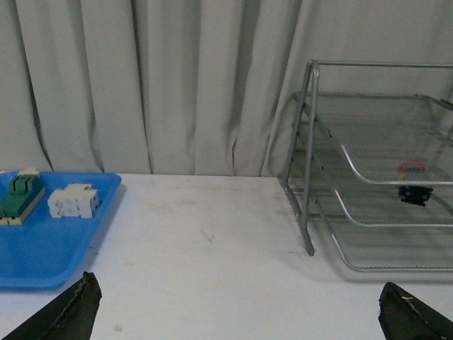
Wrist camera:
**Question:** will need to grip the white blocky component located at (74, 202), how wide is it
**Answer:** 8.3cm

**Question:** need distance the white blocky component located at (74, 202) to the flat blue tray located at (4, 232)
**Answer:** 12.3cm

